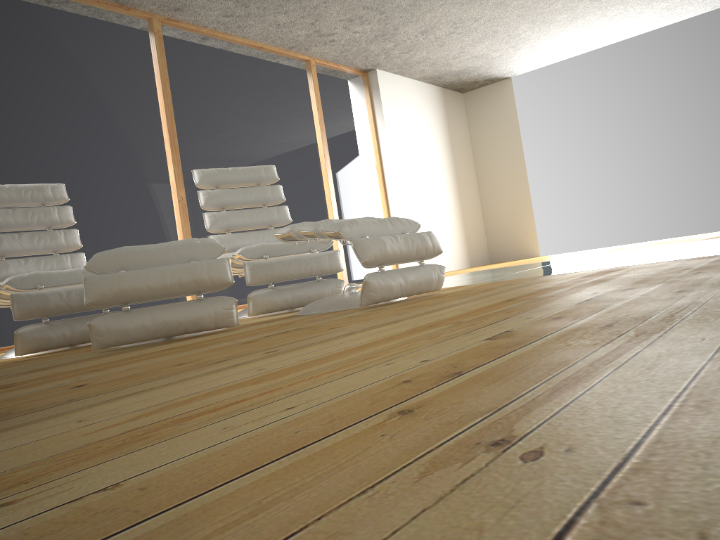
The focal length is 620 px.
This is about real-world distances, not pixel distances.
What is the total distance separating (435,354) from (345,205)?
5615 millimetres

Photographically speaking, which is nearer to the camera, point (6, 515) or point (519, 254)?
point (6, 515)

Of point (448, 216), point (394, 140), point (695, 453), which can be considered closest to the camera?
point (695, 453)

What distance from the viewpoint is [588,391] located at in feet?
2.09

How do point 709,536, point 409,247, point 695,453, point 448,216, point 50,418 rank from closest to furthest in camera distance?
point 709,536
point 695,453
point 50,418
point 409,247
point 448,216

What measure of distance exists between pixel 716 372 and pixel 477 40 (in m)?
6.63

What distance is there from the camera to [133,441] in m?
0.73

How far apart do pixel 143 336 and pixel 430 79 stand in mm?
6291

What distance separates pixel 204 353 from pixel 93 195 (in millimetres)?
3111

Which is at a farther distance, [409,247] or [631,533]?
[409,247]

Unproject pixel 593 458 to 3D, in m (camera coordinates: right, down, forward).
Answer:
(0.17, 0.15, 0.44)

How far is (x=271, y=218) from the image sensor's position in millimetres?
4009

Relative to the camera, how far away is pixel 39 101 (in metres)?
4.17

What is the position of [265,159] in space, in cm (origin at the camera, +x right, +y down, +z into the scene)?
(-88, -85, 577)

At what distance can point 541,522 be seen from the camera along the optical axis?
352 mm

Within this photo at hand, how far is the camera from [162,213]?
481 cm

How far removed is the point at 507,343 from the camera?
1048 millimetres

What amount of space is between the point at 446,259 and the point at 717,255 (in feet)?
17.2

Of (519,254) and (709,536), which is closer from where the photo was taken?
(709,536)

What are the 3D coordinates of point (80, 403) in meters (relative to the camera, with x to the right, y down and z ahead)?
(-0.50, 0.27, 1.11)

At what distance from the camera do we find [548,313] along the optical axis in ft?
4.58

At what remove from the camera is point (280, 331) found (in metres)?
2.09

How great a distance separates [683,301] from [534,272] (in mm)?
2468
